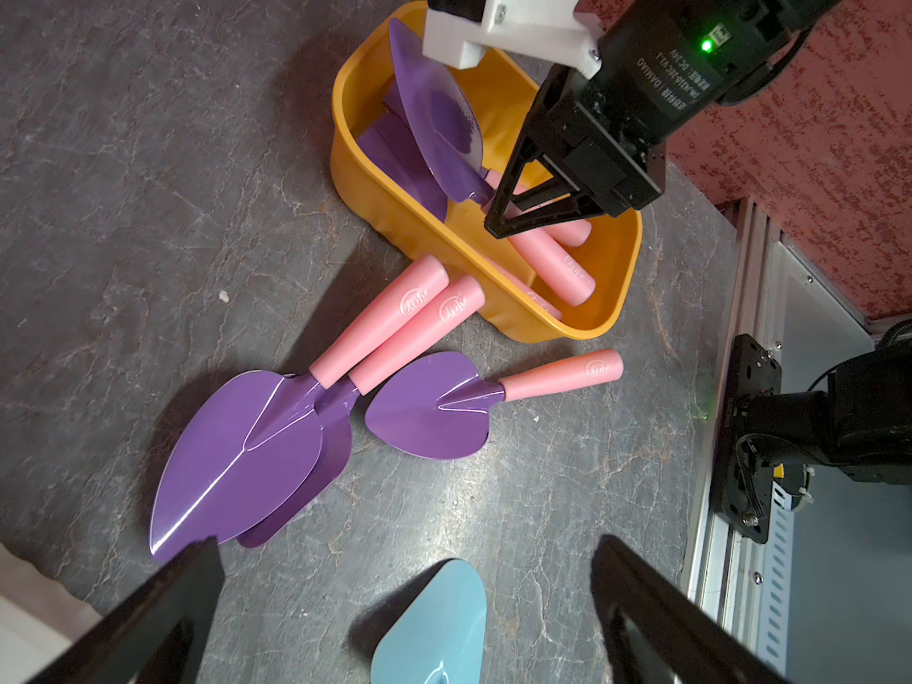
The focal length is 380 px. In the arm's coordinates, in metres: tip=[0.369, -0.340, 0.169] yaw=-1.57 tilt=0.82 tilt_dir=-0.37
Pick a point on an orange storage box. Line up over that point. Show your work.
Orange storage box: pixel (393, 219)
Where the gripper would land: (313, 501)
Error right in the image ~ 0.038 m
Error up in the image ~ 0.167 m
Image right, in the arm's axes = (cos(yaw), sin(yaw)) = (cos(-1.57), sin(-1.57)) = (0.001, -1.000)
Image up, in the arm's axes = (-sin(yaw), cos(yaw)) = (1.000, 0.001)
Move = error right * image right + error up * image up = 0.038 * (0.001, -1.000) + 0.167 * (1.000, 0.001) = (0.167, -0.038) m
New position = tip + move = (0.369, -0.340) + (0.167, -0.038) = (0.536, -0.378) m
Length of the move = sqrt(0.167**2 + (-0.038)**2) = 0.171 m
Lined up already (within 0.02 m)? 0.171 >= 0.02, so no
